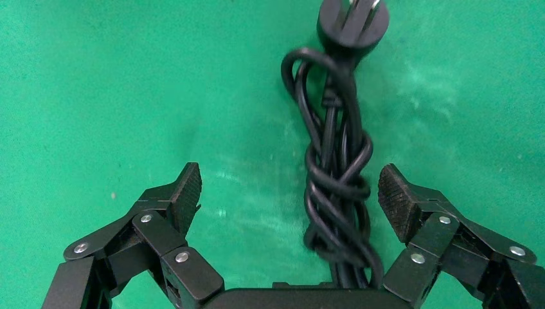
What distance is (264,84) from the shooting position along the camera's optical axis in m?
0.170

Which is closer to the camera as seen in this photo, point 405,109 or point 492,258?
point 492,258

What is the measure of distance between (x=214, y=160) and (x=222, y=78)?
5.1 cm

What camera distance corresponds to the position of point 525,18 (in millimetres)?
159

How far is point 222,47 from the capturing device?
0.170m

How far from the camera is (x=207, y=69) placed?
17.2 cm

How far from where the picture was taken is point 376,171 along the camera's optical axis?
0.175m

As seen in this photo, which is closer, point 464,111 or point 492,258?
point 492,258

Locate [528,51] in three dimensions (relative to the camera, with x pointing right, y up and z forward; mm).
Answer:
(148, 62, 161)

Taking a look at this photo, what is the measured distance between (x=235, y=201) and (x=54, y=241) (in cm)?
12.9

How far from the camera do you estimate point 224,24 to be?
16.9 centimetres

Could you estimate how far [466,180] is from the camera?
0.554ft

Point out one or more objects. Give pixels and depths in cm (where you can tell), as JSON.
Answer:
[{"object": "round plug", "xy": [353, 23], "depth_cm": 13.6}, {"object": "data cable", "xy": [337, 180]}]

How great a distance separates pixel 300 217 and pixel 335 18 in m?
0.113

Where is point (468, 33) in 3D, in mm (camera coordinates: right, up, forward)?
(115, 73, 163)

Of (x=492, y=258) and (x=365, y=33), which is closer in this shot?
(x=492, y=258)

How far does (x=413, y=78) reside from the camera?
6.64 inches

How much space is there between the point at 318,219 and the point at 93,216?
0.148m
